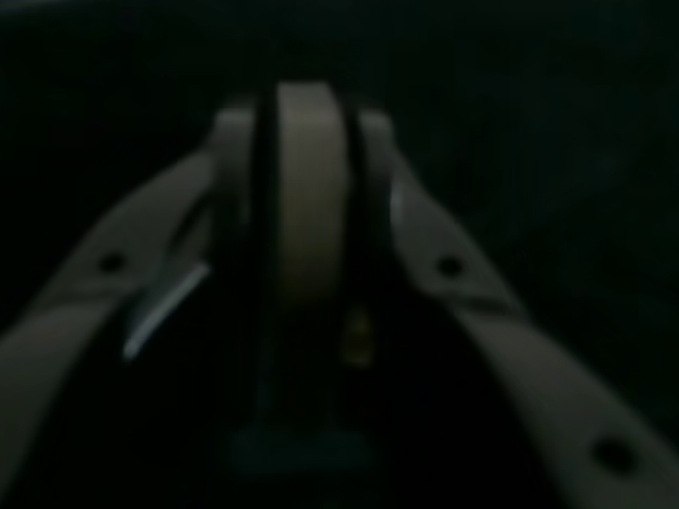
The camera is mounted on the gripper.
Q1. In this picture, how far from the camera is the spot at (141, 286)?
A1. Roughly 8.4 cm from the viewpoint.

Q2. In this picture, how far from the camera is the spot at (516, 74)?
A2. Roughly 14.1 cm from the viewpoint.

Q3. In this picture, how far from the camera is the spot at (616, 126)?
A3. Roughly 14.4 cm from the viewpoint.

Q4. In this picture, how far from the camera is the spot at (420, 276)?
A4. Roughly 8.9 cm from the viewpoint.

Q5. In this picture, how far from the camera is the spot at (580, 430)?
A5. Roughly 6.9 cm from the viewpoint.

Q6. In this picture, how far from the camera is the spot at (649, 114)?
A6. Roughly 14.5 cm from the viewpoint.

